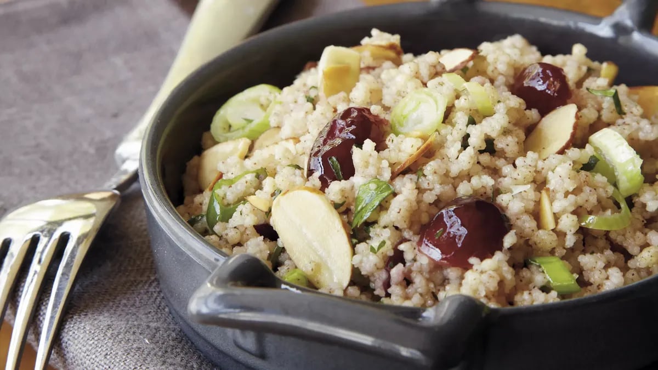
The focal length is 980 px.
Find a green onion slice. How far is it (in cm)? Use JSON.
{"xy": [244, 114], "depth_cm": 22.1}
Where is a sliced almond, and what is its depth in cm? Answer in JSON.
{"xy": [313, 237], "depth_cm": 18.0}
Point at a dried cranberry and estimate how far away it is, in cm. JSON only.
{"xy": [464, 232], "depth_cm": 17.1}
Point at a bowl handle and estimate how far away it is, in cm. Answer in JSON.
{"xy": [338, 314], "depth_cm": 14.8}
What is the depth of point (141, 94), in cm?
28.9
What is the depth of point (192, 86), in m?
0.220
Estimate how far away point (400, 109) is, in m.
0.196
